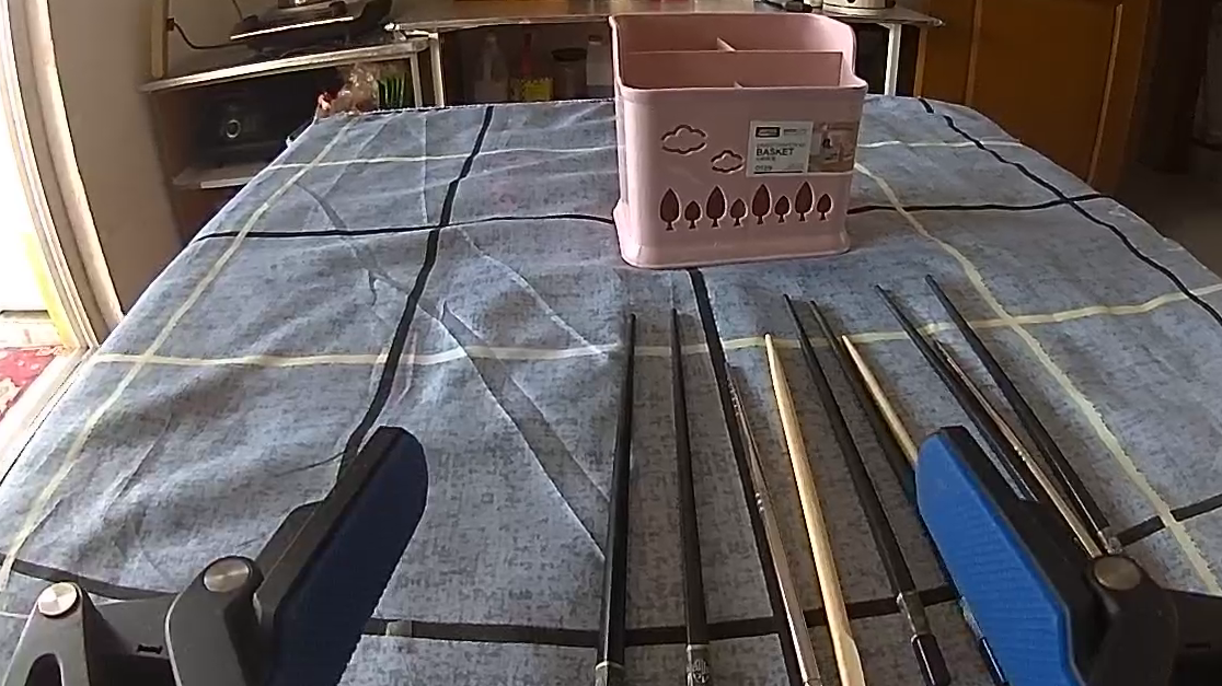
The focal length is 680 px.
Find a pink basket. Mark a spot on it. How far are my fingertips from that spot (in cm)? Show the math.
Where the fingertips would meet: pixel (673, 423), depth ≈ 13.1 cm
Pink basket: pixel (734, 111), depth ≈ 37.1 cm
Ahead = object depth - fingertip depth = 37.1 - 13.1 = 24.0 cm
Right of the fingertips ≈ 3.3 cm
Down from the fingertips ≈ -11.1 cm
Total distance = √(ahead² + right² + down²) = √(24.0² + 3.3² + (-11.1)²) = 26.6 cm
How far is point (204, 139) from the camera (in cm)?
135.3
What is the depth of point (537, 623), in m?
0.188
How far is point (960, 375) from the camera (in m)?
0.304
